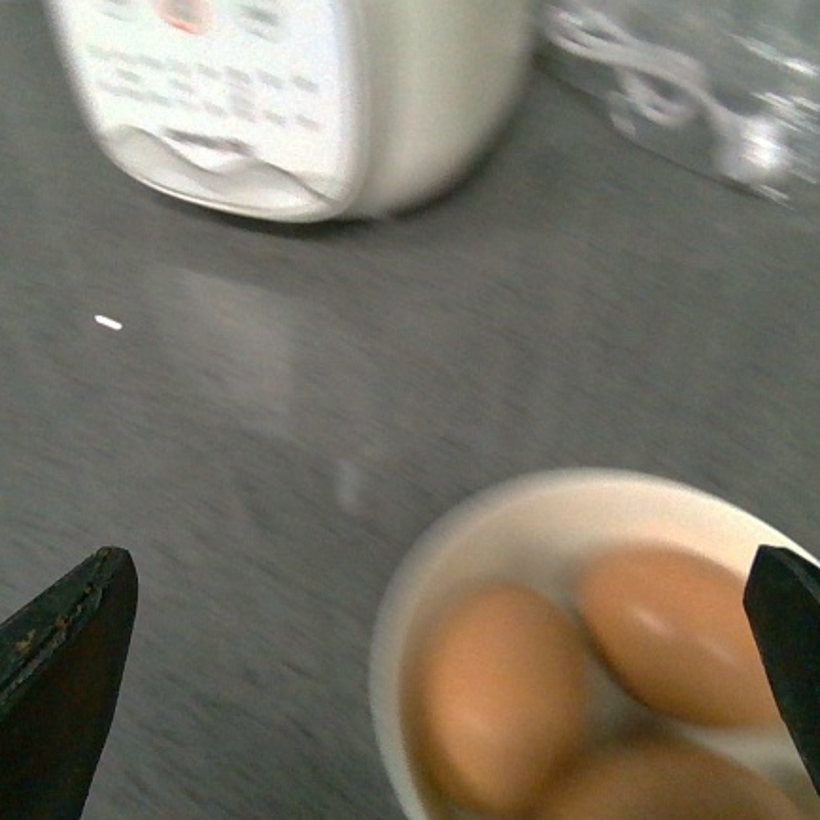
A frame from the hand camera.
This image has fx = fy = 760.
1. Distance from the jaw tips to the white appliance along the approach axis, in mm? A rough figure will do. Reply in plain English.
Along the gripper's pointing direction, the white appliance lies ahead of the fingertips by 260mm.
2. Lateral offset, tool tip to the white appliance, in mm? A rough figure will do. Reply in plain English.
The side-to-side move that centers the gripper on the white appliance is 52mm to the left.
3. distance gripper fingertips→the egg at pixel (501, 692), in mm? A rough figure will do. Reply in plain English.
The egg at pixel (501, 692) sits 101mm from the gripper's fingertips.
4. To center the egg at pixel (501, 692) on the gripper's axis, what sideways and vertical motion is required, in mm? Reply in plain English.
In gripper coordinates, pointing the fingers straight at the egg at pixel (501, 692) calls for a shift of 25mm to the right and 85mm down.
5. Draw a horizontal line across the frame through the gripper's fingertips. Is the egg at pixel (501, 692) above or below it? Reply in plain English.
The egg at pixel (501, 692) appears below the gripper's fingertips in the frame.
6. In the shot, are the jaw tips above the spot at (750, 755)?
Yes.
